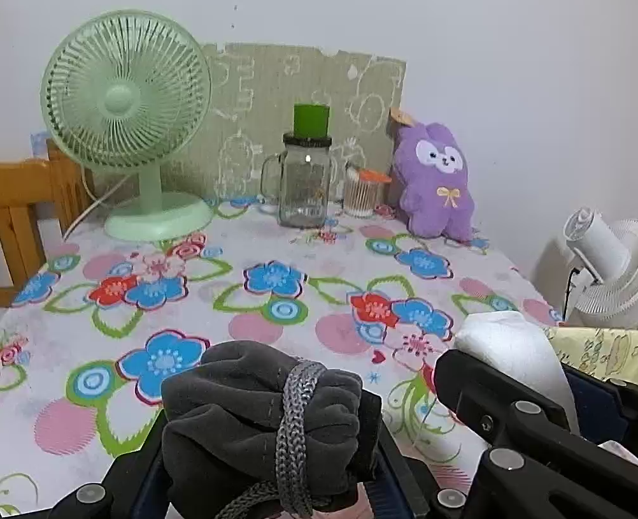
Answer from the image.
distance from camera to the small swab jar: 661mm
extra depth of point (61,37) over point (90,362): 200mm
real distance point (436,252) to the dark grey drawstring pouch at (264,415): 536mm
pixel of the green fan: (130,128)
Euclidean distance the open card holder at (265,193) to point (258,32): Not in this picture
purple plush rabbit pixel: (433,179)
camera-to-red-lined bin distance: Not found
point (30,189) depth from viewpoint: 580mm
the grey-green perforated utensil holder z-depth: Not in view
